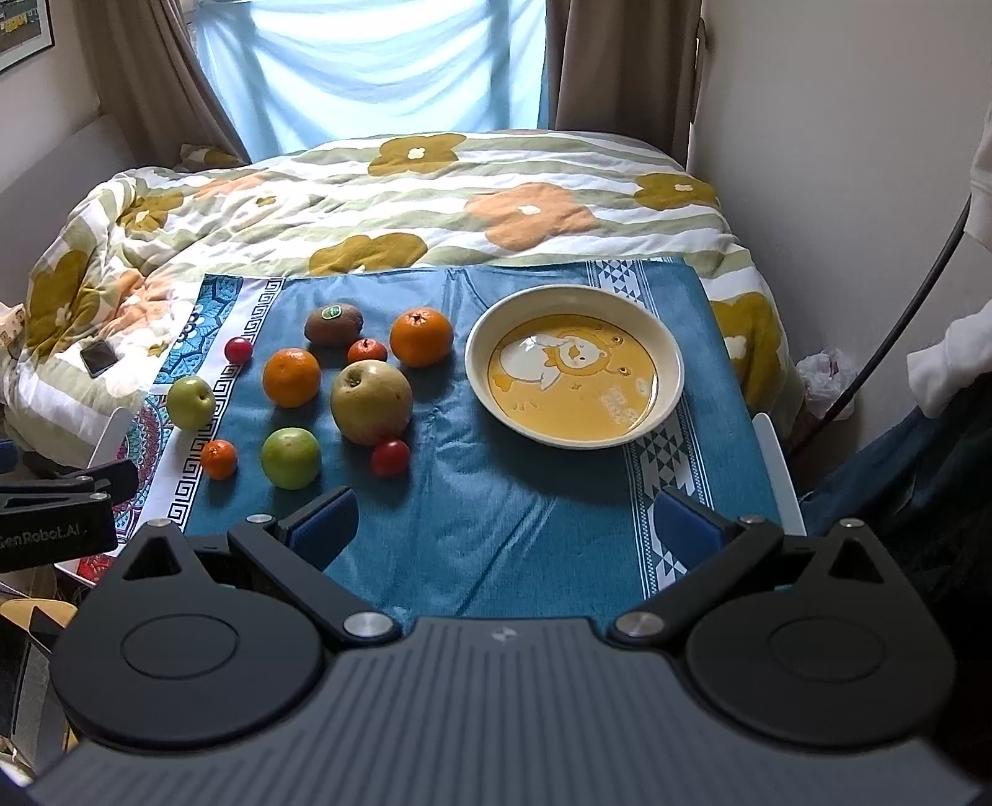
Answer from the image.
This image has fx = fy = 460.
**Because of the kiwi, which side of the frame is the safe lane, right or left?**
right

**If you cut the picture in two and binned the half with the kiwi, which half, right or left, did you bin?**
left

